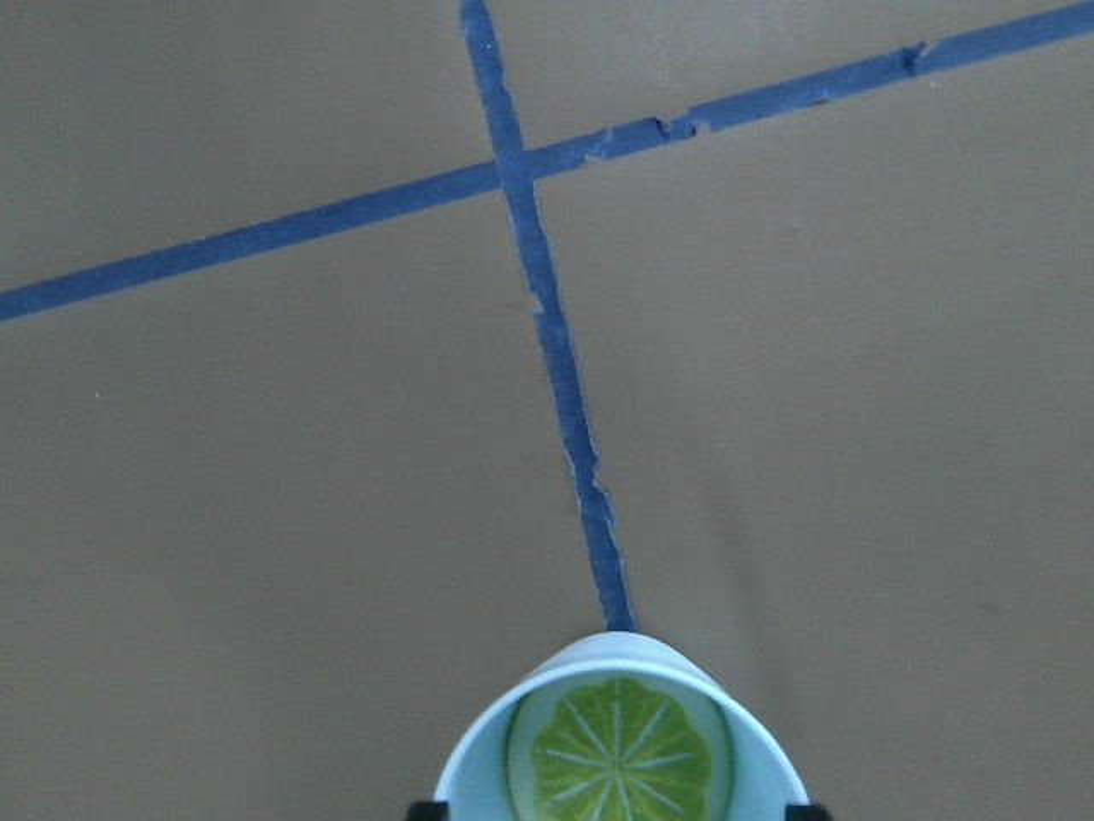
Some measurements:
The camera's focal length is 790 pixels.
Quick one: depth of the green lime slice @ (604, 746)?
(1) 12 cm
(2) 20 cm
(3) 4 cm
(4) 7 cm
2
